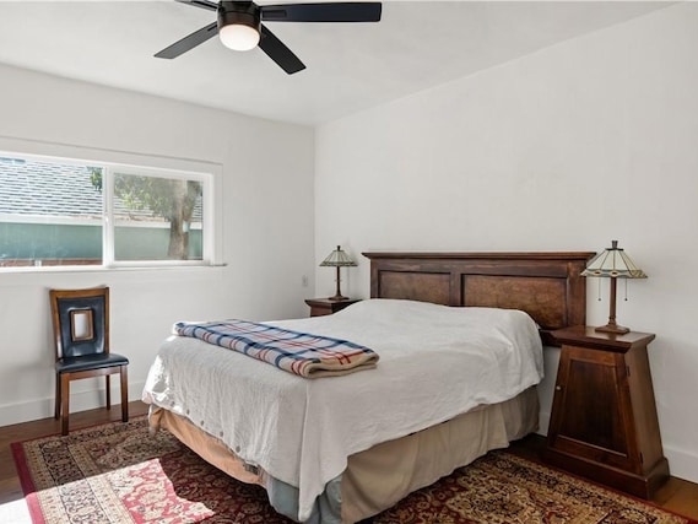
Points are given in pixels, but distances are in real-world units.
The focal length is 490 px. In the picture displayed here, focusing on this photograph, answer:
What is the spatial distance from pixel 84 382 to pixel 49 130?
1.95m

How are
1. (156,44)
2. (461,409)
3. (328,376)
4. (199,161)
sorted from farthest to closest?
(199,161), (156,44), (461,409), (328,376)

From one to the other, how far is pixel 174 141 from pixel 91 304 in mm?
1571

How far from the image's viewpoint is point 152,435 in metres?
3.12

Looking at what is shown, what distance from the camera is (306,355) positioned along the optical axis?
88.6 inches

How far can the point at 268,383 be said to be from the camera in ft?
7.03

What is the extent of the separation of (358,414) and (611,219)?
202 centimetres

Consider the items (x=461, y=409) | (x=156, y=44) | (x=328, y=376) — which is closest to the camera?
(x=328, y=376)

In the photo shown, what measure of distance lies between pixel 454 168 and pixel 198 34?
2245 mm

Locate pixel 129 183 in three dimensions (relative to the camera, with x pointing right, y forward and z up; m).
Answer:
(-1.88, 4.14, 0.67)

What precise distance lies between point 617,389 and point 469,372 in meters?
0.76

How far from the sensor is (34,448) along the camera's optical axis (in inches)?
118

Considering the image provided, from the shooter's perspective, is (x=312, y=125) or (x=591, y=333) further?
(x=312, y=125)

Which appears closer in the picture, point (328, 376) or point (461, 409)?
point (328, 376)

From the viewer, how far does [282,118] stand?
4.90 meters

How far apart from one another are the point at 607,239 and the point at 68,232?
3.88 meters

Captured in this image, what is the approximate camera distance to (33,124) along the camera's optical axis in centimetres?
355

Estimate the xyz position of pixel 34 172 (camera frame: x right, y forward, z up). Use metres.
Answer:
(-2.39, 3.65, 0.68)

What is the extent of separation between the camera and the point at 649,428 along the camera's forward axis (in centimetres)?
271

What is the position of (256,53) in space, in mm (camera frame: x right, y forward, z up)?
(-621, 3290, 1405)

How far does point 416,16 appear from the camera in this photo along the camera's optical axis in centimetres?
281

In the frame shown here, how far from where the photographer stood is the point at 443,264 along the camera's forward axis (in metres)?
3.91

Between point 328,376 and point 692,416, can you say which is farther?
point 692,416
